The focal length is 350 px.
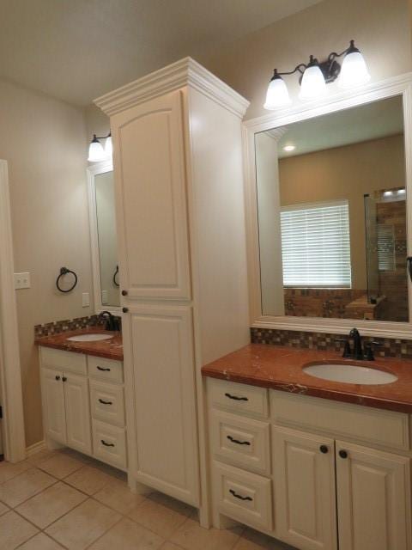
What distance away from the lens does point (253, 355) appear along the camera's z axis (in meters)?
1.94

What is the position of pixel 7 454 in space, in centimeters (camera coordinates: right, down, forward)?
(-143, 129, 253)

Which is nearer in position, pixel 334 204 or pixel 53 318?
pixel 334 204

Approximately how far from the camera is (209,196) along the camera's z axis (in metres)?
1.84

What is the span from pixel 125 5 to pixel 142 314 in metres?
1.65

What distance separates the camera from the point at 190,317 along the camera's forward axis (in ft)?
5.83

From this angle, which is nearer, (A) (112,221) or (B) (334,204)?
(B) (334,204)

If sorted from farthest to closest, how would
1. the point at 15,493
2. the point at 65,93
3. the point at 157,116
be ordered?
the point at 65,93 → the point at 15,493 → the point at 157,116

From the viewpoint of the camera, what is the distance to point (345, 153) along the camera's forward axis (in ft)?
6.14

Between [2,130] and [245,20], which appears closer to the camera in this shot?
[245,20]

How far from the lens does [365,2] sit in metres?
1.77

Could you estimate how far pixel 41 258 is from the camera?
2.70m

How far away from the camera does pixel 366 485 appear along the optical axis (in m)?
1.35

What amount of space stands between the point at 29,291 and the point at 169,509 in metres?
1.75

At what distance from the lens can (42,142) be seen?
272 cm

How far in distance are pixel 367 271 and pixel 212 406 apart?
1.07 m

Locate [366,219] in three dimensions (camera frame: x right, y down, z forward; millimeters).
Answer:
(848, -292, 1854)

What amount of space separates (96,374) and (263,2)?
2370 millimetres

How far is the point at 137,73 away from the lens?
8.34 feet

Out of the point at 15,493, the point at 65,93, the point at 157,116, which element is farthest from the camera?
the point at 65,93

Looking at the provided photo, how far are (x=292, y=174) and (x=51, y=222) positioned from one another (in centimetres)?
187

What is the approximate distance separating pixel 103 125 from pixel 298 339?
2.30m

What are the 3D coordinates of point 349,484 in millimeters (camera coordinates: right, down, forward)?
(569, 827, 1392)
